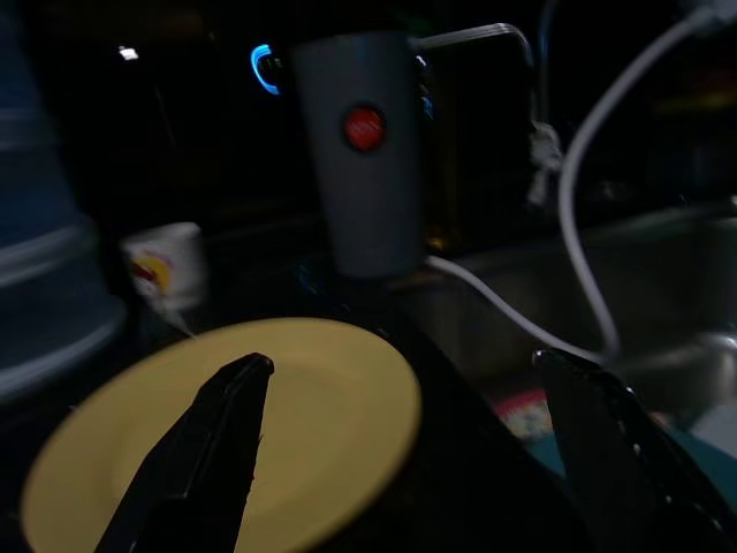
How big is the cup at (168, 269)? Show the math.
Physical size ≈ 9.9 cm
Edges: (158, 227), (179, 312)
Apparent size = √((179 − 158)² + (312 − 227)²) = 88 px
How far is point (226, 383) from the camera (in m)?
0.09
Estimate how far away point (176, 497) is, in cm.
6.5
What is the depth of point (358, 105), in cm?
43.8
